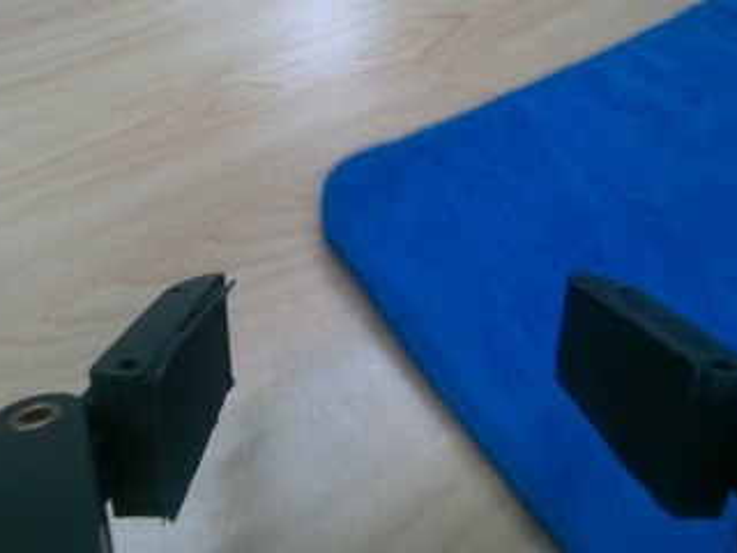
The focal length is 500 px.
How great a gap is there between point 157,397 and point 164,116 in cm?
14.8

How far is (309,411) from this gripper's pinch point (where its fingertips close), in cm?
4.2

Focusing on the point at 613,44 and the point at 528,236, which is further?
the point at 613,44

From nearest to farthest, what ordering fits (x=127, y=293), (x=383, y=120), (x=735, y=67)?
(x=127, y=293) → (x=383, y=120) → (x=735, y=67)

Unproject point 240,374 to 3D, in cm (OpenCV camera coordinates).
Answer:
(-3.6, 2.8, 14.0)

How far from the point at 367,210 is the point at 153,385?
0.113 m

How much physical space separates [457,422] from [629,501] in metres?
0.048

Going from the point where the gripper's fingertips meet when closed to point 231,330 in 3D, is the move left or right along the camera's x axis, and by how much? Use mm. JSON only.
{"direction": "left", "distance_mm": 44}

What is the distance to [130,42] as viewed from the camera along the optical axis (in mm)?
200

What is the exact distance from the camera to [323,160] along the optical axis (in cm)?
18.1

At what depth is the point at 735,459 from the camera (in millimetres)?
72

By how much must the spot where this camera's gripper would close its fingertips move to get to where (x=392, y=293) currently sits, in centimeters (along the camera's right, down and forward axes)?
(0.4, -0.2, 4.1)

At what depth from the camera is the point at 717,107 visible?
0.690 feet

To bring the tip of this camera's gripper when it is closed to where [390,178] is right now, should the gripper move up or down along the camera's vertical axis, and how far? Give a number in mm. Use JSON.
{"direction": "up", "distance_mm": 42}

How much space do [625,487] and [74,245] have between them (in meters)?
0.174

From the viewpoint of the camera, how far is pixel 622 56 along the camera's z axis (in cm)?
21.9

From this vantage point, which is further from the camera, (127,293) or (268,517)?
(127,293)

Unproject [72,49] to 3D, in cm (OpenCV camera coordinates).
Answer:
(-12.0, -9.2, 19.4)

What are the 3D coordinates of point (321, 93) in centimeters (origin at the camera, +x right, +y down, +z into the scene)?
(-1.9, -7.3, 19.7)

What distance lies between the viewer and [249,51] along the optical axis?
20.5 centimetres

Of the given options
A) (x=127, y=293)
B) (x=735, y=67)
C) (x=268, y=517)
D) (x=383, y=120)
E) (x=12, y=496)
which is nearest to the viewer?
(x=12, y=496)

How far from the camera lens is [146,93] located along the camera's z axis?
0.187m

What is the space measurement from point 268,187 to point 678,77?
0.586 ft

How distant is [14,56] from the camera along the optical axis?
188mm

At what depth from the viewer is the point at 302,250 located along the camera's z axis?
0.162 meters

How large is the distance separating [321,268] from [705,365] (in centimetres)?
10.9
